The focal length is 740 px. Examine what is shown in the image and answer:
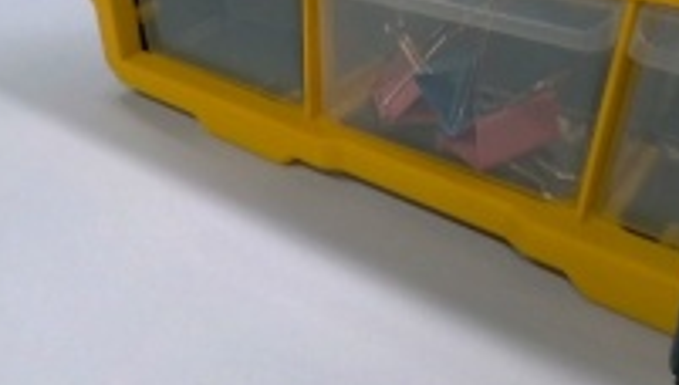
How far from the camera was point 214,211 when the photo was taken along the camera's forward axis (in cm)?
31.6

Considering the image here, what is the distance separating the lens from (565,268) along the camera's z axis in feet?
0.90

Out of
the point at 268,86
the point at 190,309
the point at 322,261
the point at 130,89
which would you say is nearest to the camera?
the point at 190,309

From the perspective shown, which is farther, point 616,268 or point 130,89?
point 130,89

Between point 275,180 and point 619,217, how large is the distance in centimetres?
14.3

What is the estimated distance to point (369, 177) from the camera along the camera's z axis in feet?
1.03

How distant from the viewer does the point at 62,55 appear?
0.44 meters

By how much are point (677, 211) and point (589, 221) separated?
2.8 centimetres

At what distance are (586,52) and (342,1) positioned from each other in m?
0.10

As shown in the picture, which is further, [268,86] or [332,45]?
[268,86]

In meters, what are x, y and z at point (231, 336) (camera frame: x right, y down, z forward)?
(-0.039, 0.051, 0.260)

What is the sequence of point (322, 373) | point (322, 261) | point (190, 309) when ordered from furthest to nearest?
point (322, 261)
point (190, 309)
point (322, 373)

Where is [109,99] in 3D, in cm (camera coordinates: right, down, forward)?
(-12.8, -5.2, 39.7)

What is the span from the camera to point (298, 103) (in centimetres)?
33.3

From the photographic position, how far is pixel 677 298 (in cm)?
25.2

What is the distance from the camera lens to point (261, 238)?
11.90 inches

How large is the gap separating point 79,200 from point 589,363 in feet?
0.71

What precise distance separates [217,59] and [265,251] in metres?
0.11

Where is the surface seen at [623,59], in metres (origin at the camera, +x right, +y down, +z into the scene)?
(0.084, -0.040, 0.231)

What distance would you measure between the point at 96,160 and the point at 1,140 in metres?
0.06

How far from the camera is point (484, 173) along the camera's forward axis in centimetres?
29.1

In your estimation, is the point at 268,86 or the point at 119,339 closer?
the point at 119,339

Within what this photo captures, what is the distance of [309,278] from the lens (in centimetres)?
28.3
